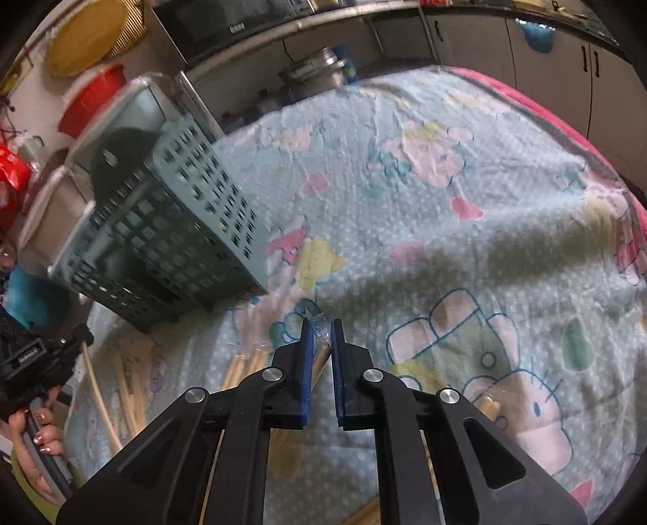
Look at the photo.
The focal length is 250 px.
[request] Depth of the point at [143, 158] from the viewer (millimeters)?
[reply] ~147 millimeters
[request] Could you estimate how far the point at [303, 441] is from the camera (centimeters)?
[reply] ~10.6 centimeters
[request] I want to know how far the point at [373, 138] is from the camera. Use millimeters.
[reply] ~239 millimeters
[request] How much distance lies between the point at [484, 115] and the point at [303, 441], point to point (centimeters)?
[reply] ~34.1 centimeters
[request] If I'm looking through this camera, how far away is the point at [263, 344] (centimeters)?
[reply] ~14.6 centimeters
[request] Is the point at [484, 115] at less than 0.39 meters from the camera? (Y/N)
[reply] Y
